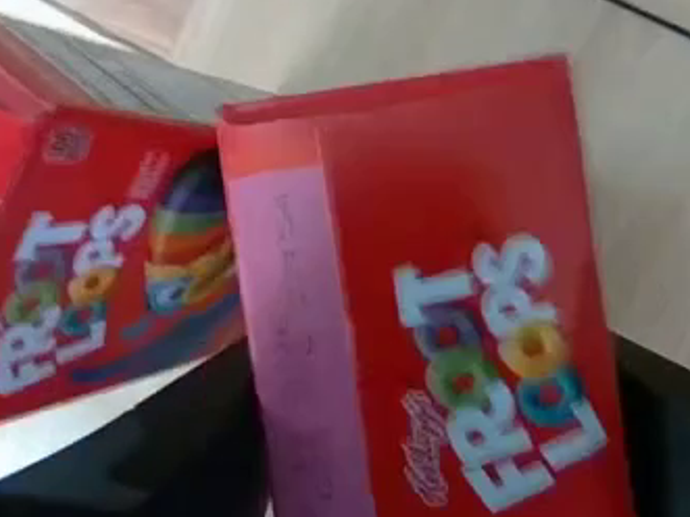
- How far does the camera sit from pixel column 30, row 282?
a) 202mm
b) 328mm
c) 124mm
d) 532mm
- c
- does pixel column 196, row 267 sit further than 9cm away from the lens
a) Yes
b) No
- a
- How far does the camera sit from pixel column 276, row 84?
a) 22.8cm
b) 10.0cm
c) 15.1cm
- a
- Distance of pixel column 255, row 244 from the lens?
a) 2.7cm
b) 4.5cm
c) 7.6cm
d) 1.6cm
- c
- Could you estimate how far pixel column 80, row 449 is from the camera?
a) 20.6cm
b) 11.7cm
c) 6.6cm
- c
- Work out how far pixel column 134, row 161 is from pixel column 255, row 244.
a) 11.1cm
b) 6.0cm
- b
